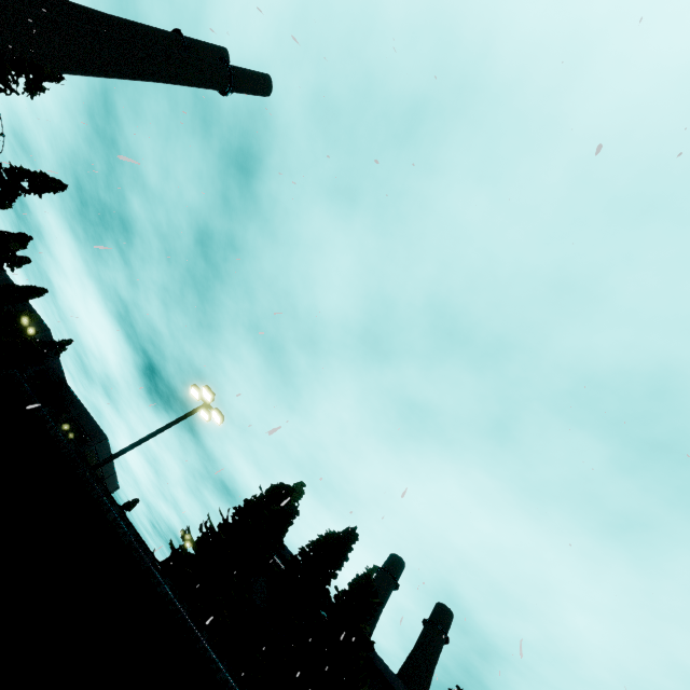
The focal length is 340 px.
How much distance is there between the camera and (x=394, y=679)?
30078 millimetres

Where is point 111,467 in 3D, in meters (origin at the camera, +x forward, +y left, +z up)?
(75.75, 51.25, -26.87)

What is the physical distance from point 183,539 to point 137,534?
2076 cm

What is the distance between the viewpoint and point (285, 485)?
26125mm

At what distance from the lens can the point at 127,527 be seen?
5.17 metres

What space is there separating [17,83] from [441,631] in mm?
70194

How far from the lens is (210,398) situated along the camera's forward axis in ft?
54.7

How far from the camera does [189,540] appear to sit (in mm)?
22453

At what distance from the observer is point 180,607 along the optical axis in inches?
186

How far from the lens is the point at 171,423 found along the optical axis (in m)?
16.2

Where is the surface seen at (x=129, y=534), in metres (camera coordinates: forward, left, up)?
(5.12, 3.20, -2.81)

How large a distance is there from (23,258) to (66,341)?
24.7 m

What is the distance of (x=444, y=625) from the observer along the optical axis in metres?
40.9

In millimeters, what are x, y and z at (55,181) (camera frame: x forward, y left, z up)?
(36844, 30914, 17443)

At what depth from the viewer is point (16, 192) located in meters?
35.8

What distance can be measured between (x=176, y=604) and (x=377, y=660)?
118ft
